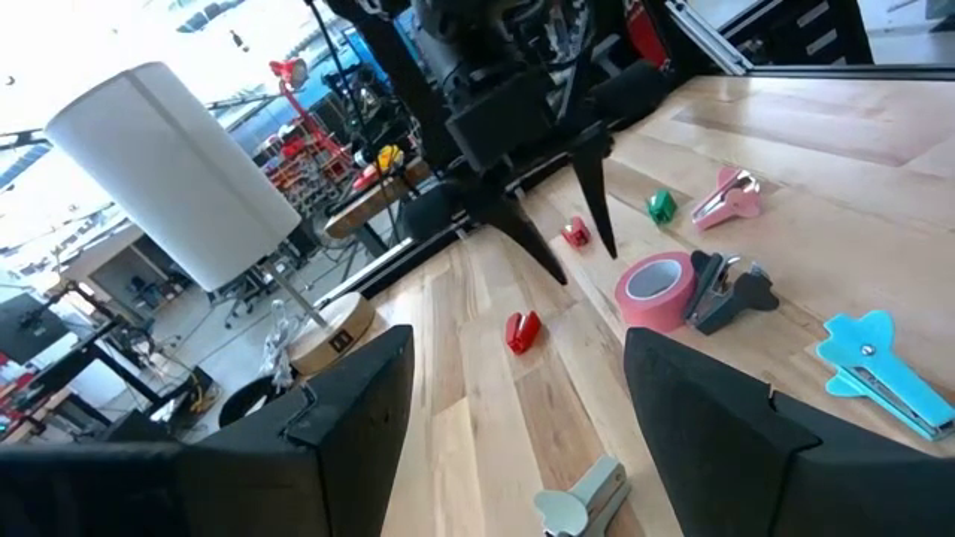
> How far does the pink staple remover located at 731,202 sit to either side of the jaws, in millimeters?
187 mm right or so.
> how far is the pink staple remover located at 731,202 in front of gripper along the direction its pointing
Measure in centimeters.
Looks like 28.1 cm.
